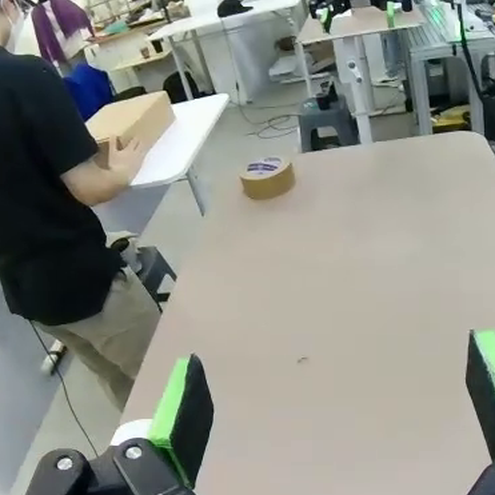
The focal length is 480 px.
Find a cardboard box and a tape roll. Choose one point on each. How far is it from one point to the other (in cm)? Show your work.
Cardboard box: pixel (144, 118), depth: about 135.9 cm
Tape roll: pixel (268, 178), depth: about 93.2 cm
Gap in the image plane: about 43.7 cm
Depth gap = 135.9 - 93.2 = 42.7 cm
Straight-line distance = sqrt(gap in the image plane^2 + depth gap^2) = sqrt(43.7^2 + 42.7^2) = 61.1 cm
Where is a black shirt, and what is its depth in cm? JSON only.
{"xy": [7, 126], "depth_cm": 74.4}
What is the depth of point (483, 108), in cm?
232.0
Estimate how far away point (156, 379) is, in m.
0.632
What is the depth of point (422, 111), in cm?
225.4
